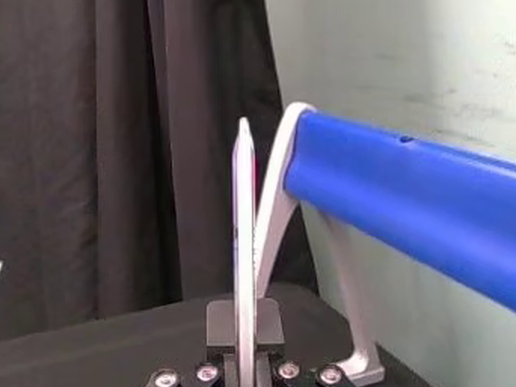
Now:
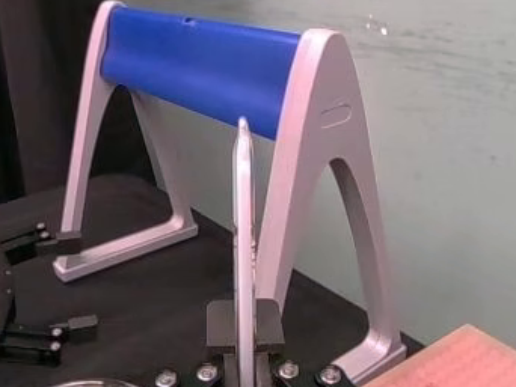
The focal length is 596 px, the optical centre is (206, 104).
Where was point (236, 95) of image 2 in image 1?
[481, 252]
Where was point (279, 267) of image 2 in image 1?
out of view
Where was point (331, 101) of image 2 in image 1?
out of view
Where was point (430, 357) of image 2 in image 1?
out of view
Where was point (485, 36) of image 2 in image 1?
out of view
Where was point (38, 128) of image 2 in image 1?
[199, 219]
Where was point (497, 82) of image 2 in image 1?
out of view
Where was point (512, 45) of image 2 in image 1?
out of view
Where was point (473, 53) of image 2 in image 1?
out of view
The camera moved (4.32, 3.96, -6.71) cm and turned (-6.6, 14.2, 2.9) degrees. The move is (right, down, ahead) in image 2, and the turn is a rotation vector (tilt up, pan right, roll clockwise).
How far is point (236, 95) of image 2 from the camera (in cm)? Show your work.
In image 1: (481, 252)
Lens distortion: small
Corrected for the turn = (481, 252) rotated by (6.6, -14.2, -2.9) degrees = (318, 163)
Disparity in x = 318 - 236 = 82 px
Pixels from centre = 318 - 206 = 112 px
Depth = (focal length · move right - pixels from centre · move ahead) / disparity = (596 · 4.32 - 112 · (-6.71)) / 82 = (2574.72 - (-751.52)) / 82 = 3326.24 / 82 = 40.6 cm
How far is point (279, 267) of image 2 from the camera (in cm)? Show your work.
In image 1: out of view, so can't triangulate
Depth by eye ≈ 35.4 cm
